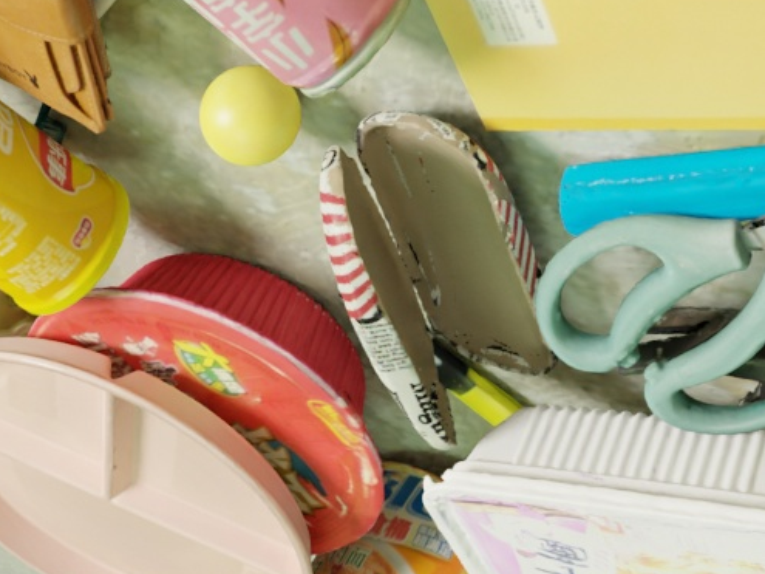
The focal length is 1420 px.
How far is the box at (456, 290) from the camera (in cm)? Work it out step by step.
Endpoints: (337, 147), (450, 448)
Actual size ≈ 13.0 cm
Size in pixels = √((450 − 337)² + (448 − 147)²) = 322 px
Depth = focal length × actual size / size in pixels = 1420 × 13.0 / 322 = 57.3 cm
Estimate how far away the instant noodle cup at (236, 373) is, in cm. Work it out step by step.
Endpoints: (81, 299), (375, 523)
Actual size ≈ 18.5 cm
Size in pixels = √((375 − 81)² + (523 − 299)²) = 370 px
Depth = focal length × actual size / size in pixels = 1420 × 18.5 / 370 = 71.0 cm
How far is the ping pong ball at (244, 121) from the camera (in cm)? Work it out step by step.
Endpoints: (198, 115), (302, 115)
Actual size ≈ 4.1 cm
Size in pixels = 302 − 198 = 104 px
Depth = focal length × actual size / size in pixels = 1420 × 4.1 / 104 = 56.0 cm
